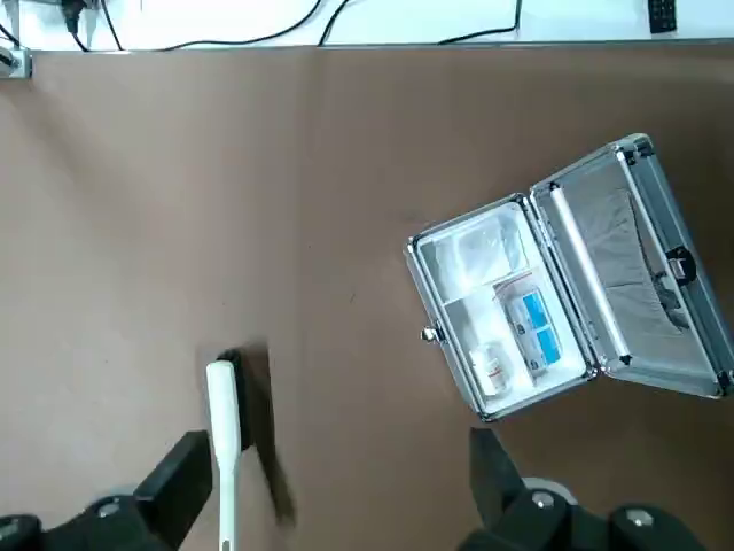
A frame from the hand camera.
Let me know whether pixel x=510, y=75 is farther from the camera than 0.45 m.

yes

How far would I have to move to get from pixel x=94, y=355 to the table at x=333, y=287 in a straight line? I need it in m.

About 0.375 m.

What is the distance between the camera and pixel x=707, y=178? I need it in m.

Around 0.669 m.

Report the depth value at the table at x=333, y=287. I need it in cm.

66.7 cm from the camera.

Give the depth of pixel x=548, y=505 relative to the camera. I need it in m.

Depth: 0.093 m.

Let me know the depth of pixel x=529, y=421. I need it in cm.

Maybe 66.2 cm.

